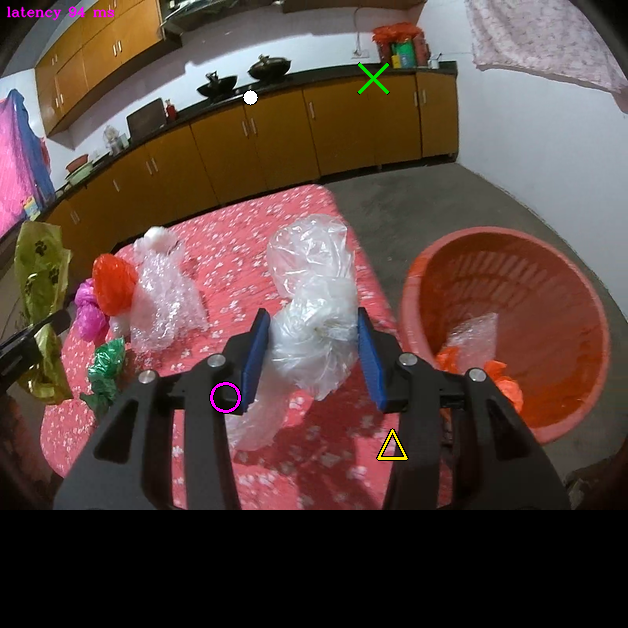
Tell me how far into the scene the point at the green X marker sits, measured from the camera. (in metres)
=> 1.21
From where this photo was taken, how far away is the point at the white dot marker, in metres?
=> 1.23
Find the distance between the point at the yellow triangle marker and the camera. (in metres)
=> 0.12
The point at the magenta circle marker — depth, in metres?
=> 0.06
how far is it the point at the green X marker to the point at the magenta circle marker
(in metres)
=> 1.71
